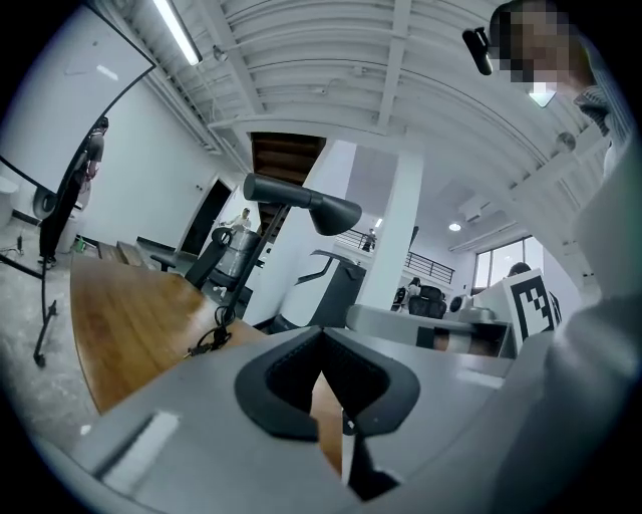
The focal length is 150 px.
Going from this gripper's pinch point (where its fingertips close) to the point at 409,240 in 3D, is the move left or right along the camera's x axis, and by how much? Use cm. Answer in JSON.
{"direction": "right", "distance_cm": 65.5}

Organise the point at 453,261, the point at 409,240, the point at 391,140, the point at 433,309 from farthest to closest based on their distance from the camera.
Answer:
the point at 453,261, the point at 433,309, the point at 391,140, the point at 409,240

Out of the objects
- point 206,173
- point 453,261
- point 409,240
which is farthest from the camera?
point 453,261

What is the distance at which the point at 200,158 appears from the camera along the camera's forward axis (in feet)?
7.64

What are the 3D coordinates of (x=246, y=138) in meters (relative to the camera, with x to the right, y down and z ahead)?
(-1.266, -1.983, 2.039)

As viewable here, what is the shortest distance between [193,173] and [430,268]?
10.09 meters

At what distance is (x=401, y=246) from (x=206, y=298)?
1260 mm

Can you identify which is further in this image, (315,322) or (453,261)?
(453,261)

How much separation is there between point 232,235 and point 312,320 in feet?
3.50

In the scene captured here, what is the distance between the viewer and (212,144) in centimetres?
215.1

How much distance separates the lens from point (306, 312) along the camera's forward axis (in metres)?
1.42

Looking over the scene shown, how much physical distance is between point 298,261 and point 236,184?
3307 mm

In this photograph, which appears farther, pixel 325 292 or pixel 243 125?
pixel 243 125

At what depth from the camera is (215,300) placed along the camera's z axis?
163.7cm

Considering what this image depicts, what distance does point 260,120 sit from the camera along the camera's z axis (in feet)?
5.26

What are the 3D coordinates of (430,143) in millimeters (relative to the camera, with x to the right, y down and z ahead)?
(1262, -1283, 1271)

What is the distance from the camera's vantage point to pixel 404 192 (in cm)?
111.6

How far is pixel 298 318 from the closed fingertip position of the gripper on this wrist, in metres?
1.45

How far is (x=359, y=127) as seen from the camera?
1.37 meters

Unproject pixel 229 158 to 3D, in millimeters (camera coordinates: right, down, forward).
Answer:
(-2027, -2140, 2714)

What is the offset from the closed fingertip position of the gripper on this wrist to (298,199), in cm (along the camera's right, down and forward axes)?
(-5.3, -16.4, 18.0)

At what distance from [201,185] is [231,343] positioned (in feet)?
12.25

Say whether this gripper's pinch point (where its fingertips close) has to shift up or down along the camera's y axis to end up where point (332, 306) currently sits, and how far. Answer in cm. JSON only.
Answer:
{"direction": "down", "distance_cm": 44.6}

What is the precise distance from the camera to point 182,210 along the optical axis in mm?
2460

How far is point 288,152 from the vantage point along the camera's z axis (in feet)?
7.07

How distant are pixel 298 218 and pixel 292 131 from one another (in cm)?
132.1
